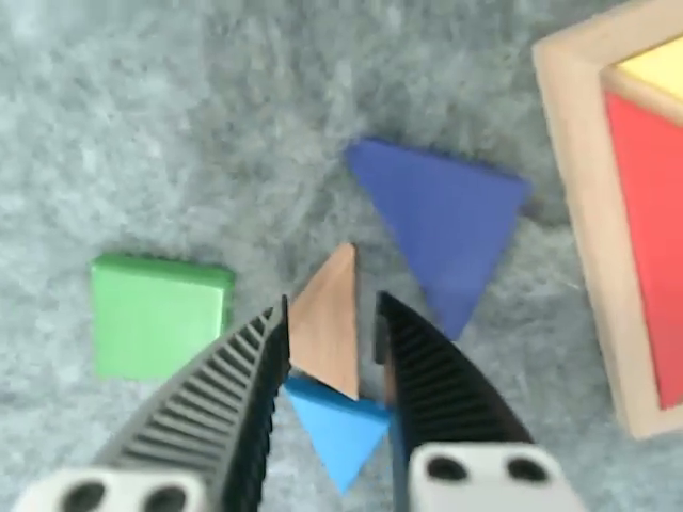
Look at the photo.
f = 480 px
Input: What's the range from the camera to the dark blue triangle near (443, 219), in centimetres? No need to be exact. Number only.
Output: 11
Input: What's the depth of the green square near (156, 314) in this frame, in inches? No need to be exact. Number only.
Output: 5
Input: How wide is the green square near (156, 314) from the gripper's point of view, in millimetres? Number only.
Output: 32
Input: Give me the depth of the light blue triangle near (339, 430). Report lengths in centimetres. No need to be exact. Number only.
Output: 13
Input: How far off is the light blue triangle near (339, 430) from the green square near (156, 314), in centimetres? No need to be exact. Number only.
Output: 6
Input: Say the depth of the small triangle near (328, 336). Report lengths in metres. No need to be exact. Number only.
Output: 0.13
